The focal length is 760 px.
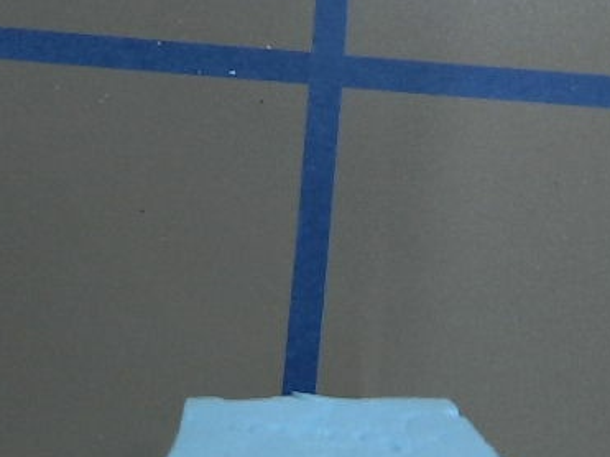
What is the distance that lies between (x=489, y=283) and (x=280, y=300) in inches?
2.42

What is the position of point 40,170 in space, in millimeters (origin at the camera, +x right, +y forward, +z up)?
(-79, 223, 18)

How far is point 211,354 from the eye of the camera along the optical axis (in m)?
0.22

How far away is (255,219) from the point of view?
8.85 inches

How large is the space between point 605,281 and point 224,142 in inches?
4.71

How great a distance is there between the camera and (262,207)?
8.86 inches

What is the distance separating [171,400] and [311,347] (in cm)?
4.4

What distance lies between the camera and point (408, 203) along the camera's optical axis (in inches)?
8.93

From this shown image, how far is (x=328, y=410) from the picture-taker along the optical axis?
0.522ft

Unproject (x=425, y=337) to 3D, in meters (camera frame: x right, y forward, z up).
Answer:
(0.035, 0.225, -0.032)

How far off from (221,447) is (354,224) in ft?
0.33

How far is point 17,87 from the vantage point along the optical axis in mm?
224

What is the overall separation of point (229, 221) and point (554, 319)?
0.10 metres

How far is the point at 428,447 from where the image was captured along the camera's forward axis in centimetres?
14.3

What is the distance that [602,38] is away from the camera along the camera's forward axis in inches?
9.11

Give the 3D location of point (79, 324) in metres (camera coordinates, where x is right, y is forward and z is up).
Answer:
(-0.066, 0.221, -0.028)

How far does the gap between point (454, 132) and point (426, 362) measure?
0.225 ft

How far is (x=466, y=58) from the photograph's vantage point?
0.23 m
